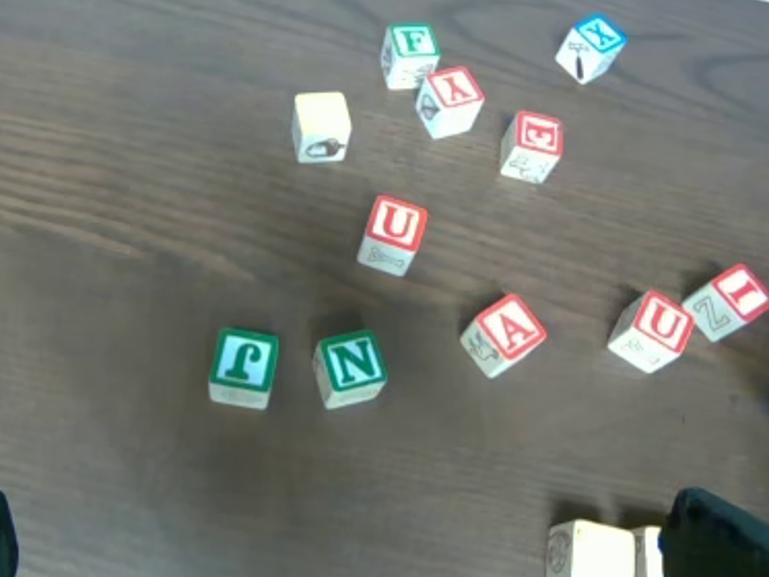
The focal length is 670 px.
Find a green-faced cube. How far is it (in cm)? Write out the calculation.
Location: (242, 371)
Endpoints: (236, 405), (251, 333)
Span in the image = sqrt((251 - 236)^2 + (405 - 333)^2) = 74 px
Actual span ≈ 3.8 cm
Distance from the camera = focal length * actual span / span in the image = 670 * 3.8 / 74 = 34.4 cm
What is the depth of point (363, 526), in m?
0.333
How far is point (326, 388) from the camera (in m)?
0.342
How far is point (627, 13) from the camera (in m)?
0.527
